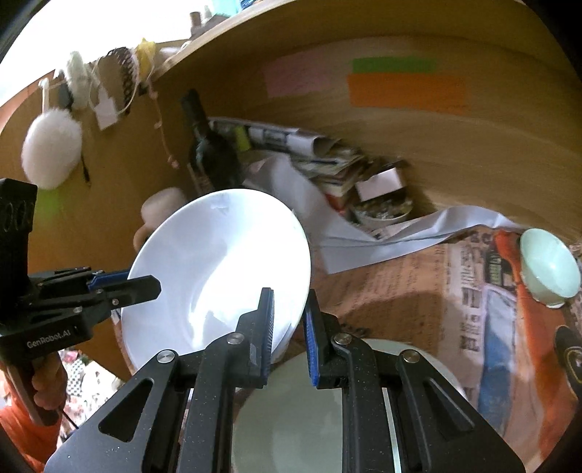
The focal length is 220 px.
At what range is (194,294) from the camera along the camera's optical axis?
0.177m

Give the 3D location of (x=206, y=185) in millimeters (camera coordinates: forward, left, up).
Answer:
(301, 113, 79)

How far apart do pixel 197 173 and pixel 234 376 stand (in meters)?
0.300

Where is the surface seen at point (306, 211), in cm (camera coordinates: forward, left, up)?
(33.9, -3.2, 4.4)

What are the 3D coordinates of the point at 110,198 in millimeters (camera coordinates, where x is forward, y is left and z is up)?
(285, 293, 71)

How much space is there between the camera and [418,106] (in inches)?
10.36

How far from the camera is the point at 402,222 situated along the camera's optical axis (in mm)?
317

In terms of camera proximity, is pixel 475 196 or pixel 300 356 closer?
pixel 300 356

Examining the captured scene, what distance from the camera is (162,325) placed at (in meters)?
0.152

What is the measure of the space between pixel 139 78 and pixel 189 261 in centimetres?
30.9

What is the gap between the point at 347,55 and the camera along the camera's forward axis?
0.271 m

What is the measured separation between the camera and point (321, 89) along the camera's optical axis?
1.123 feet

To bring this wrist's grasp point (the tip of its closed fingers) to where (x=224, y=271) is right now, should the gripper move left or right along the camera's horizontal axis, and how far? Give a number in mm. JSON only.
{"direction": "left", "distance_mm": 51}

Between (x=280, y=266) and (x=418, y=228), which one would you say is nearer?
(x=280, y=266)

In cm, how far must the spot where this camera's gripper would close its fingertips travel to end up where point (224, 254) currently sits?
7.9

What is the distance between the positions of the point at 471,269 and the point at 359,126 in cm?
30.4

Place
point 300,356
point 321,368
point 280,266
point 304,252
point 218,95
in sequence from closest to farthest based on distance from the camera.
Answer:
point 321,368
point 304,252
point 280,266
point 300,356
point 218,95

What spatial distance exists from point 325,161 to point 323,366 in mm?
312

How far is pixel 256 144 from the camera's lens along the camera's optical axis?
34.3cm

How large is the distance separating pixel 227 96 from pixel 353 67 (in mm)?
275

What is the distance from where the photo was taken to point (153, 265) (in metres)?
0.164

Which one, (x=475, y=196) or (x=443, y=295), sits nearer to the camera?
(x=443, y=295)

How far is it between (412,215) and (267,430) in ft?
1.210

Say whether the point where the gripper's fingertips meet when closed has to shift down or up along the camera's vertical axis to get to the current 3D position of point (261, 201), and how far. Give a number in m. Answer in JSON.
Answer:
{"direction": "up", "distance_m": 0.064}

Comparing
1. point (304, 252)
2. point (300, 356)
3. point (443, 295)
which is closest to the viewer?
point (304, 252)

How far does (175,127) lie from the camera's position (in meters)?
0.338

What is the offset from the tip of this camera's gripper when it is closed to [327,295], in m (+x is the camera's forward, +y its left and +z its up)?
(0.151, -0.054, -0.034)
